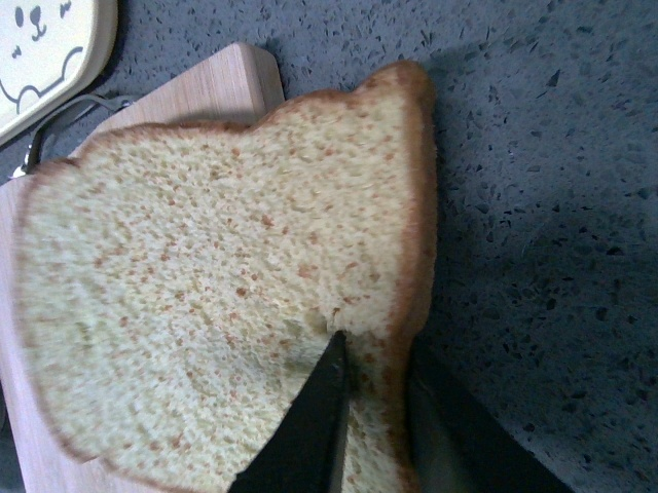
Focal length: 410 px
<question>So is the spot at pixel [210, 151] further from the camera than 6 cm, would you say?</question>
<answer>Yes.</answer>
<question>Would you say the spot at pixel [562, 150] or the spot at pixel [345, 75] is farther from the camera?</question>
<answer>The spot at pixel [345, 75].</answer>
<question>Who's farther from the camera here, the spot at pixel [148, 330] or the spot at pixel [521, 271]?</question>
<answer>The spot at pixel [148, 330].</answer>
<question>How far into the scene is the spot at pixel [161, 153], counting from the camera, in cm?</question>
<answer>Roughly 11.1 cm.</answer>
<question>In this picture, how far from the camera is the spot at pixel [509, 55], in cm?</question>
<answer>Roughly 9.3 cm.</answer>
